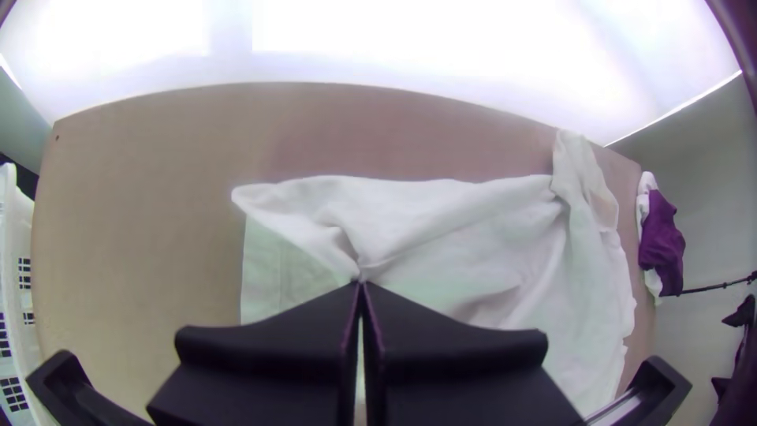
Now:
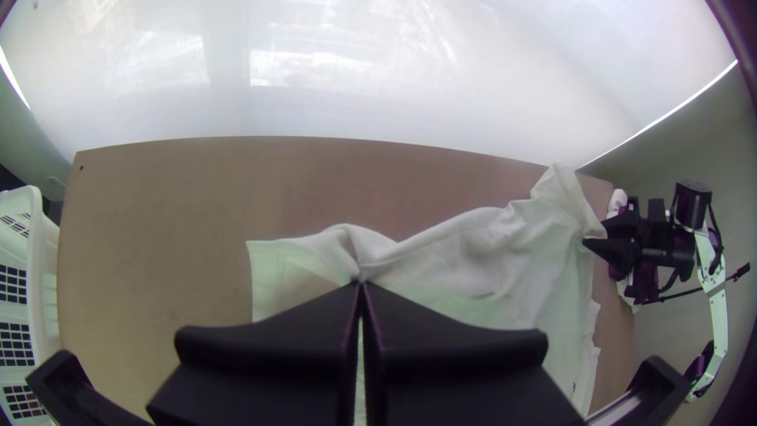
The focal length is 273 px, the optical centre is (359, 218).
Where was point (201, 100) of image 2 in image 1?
[198, 61]
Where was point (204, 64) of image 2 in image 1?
[200, 20]
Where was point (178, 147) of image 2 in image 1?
[157, 101]
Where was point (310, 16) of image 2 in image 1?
out of view
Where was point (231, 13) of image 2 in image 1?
out of view
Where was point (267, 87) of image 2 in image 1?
[271, 42]
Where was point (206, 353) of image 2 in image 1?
on the gripper
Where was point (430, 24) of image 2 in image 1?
out of view
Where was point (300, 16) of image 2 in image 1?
out of view
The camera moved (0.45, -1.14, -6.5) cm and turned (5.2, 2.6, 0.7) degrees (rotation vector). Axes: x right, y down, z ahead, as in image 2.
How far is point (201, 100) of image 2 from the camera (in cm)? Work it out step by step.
In image 1: (198, 61)
Lens distortion: too large to triangulate
Depth ~ 46.0 cm
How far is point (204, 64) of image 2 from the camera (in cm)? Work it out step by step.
In image 1: (200, 20)
Lens distortion: too large to triangulate
Depth ~ 37.9 cm
